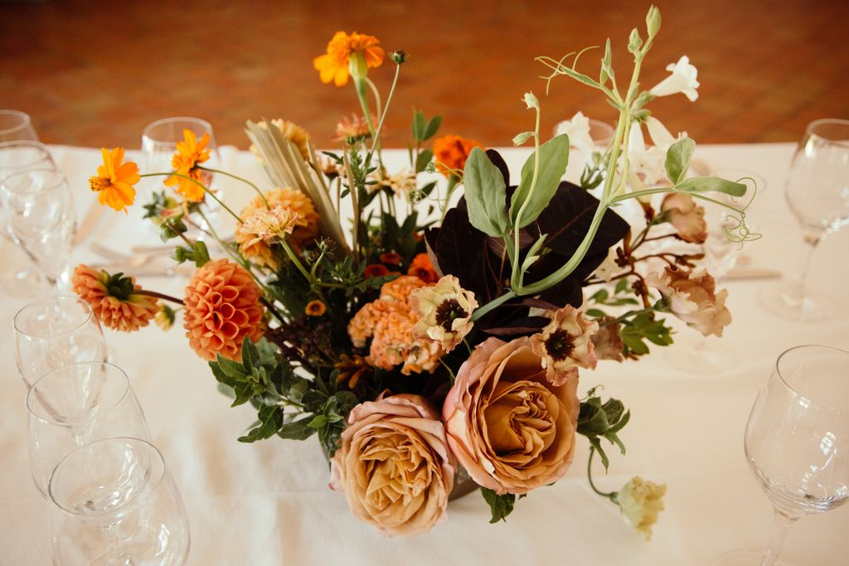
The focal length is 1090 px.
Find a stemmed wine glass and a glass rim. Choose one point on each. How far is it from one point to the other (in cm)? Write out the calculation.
Stemmed wine glass: pixel (56, 336), depth ≈ 74.5 cm
Glass rim: pixel (102, 442), depth ≈ 69.5 cm
Difference in the image plane ≈ 8.0 cm
Depth difference = 74.5 - 69.5 = 5.0 cm
Total distance = √(difference in the image plane² + depth difference²) = √(8.0² + 5.0²) = 9.4 cm
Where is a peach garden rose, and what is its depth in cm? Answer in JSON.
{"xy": [510, 418], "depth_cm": 66.6}
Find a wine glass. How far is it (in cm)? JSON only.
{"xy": [79, 414], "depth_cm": 73.3}
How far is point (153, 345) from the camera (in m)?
0.951
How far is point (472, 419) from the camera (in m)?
0.649
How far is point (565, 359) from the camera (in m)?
0.641
